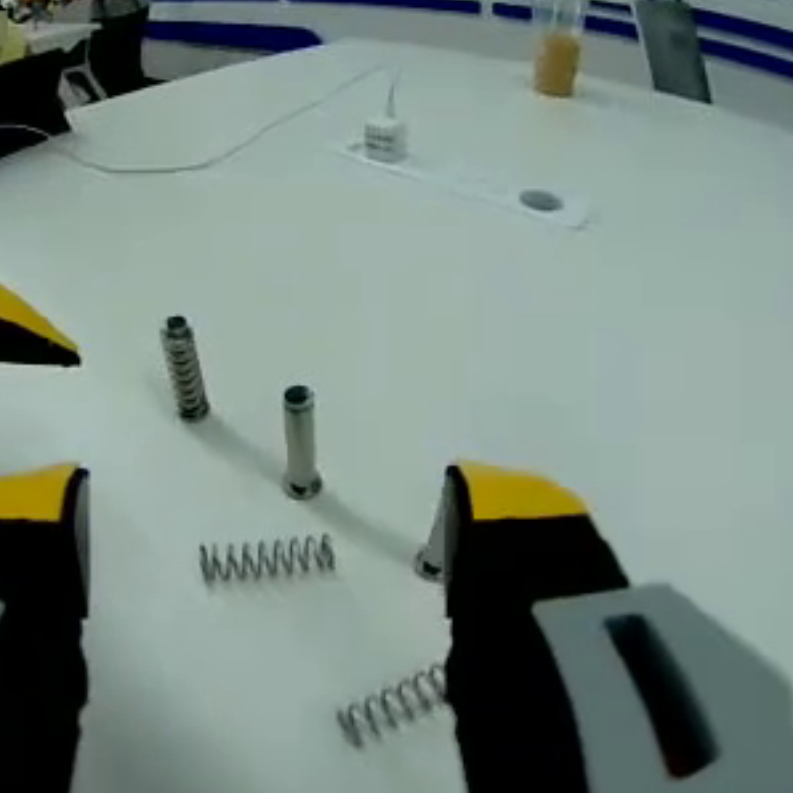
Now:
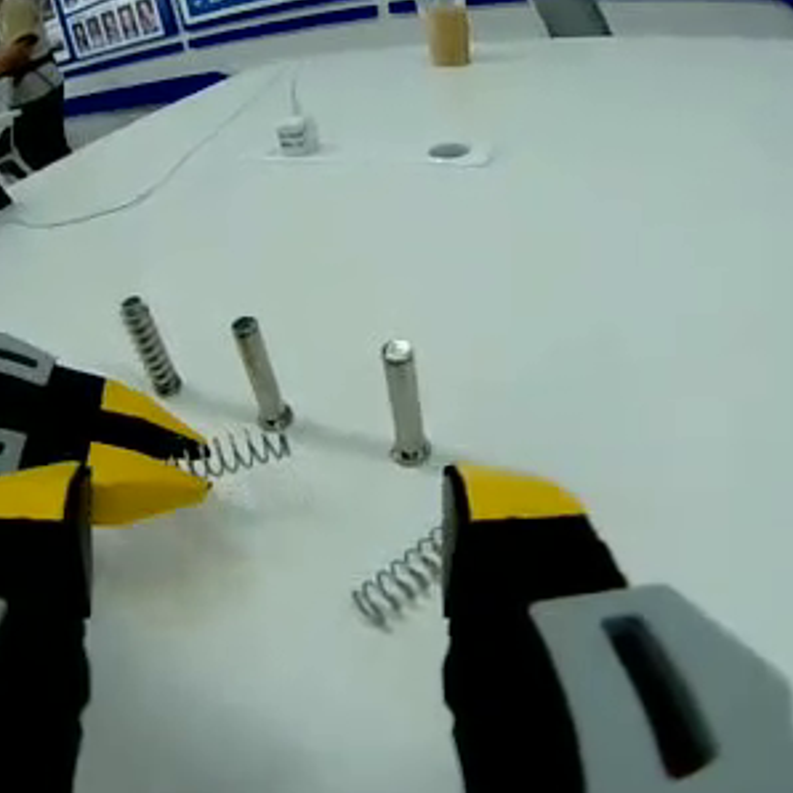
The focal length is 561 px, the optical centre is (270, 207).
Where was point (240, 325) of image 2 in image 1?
[294, 397]
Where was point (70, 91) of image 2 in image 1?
[155, 14]
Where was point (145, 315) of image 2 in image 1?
[187, 340]
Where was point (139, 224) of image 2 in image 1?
[199, 196]
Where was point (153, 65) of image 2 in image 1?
[244, 7]
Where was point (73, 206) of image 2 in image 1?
[135, 153]
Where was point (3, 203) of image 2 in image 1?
[60, 129]
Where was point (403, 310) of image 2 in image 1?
[463, 387]
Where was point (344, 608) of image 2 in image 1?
[326, 718]
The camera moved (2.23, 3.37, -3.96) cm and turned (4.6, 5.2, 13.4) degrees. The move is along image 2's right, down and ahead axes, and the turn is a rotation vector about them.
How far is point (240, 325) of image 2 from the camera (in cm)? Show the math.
Same point in image 1: (294, 397)
Lens distortion: small
Corrected for the turn = (294, 397) rotated by (-4.6, -5.2, -13.4) degrees = (293, 442)
Shift in y = 442 - 325 = 117 px
Pixels from centre = 442 - 207 = 235 px
Depth = (focal length * move down - pixels from centre * move ahead) / shift = (561 * 3.37 - 235 * (-3.96)) / 117 = (1890.57 - (-930.6)) / 117 = 2821.17 / 117 = 24.1 cm
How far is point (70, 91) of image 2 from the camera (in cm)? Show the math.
Same point in image 1: (155, 14)
Lens distortion: too large to triangulate
Depth ~ 409.2 cm
